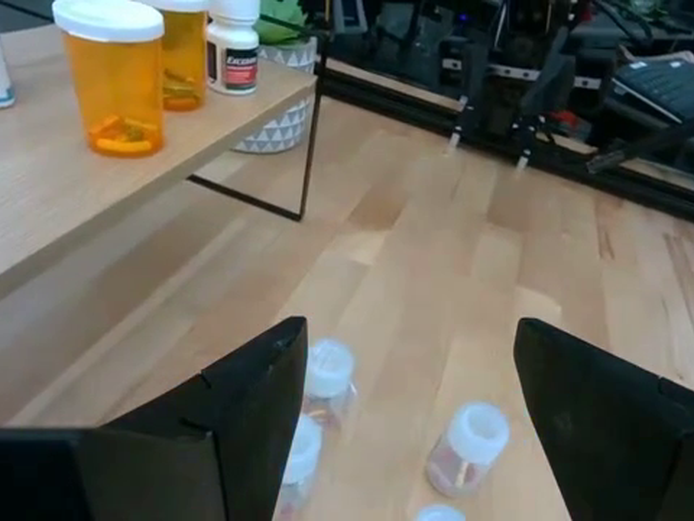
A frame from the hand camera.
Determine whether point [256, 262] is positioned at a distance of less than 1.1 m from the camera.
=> Yep.
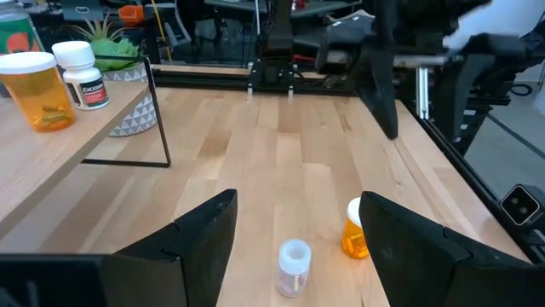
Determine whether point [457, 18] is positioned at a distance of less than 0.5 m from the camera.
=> Yep.
